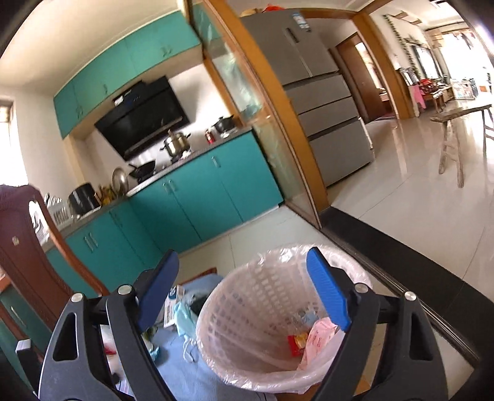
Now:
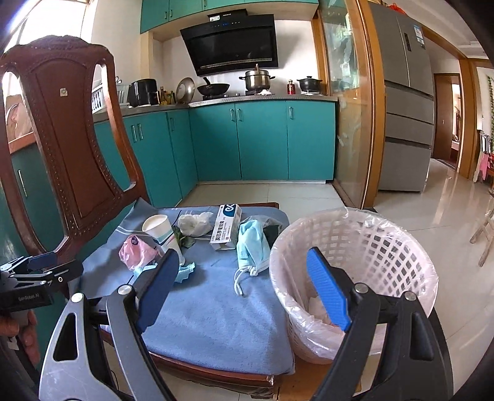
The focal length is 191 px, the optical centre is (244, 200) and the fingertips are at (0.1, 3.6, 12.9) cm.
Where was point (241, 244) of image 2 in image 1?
[177, 325]
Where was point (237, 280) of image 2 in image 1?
[185, 351]
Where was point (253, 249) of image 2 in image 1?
[185, 326]
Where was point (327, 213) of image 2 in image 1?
[241, 268]
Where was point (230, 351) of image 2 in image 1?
out of view
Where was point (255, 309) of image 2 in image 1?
[203, 370]
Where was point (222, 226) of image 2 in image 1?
[169, 310]
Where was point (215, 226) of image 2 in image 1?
[165, 311]
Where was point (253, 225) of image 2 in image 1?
[179, 308]
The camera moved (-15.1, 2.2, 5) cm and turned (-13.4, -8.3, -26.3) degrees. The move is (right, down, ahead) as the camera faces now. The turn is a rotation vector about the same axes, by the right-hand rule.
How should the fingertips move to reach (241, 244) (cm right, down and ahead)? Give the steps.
Same point in image 1: (177, 325)
Lens distortion: too large to triangulate
Estimated depth ≈ 29.7 cm
Right of the camera ≈ -0.5 cm
Down from the camera ≈ 7.0 cm
From the fingertips = (right, down, depth) - fingertips = (-0.5, 7.0, 29.7) - (0.1, 3.6, 12.9) = (-0.6, 3.4, 16.8) cm
Between the fingers? no
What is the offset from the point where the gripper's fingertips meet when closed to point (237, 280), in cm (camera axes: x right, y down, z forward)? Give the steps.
Same point in image 1: (185, 351)
Lens distortion: too large to triangulate
Estimated depth ≈ 28.0 cm
Right of the camera ≈ -1.2 cm
Down from the camera ≈ 12.5 cm
From the fingertips = (right, down, depth) - fingertips = (-1.2, 12.5, 28.0) - (0.1, 3.6, 12.9) = (-1.3, 8.9, 15.1) cm
Between the fingers? no
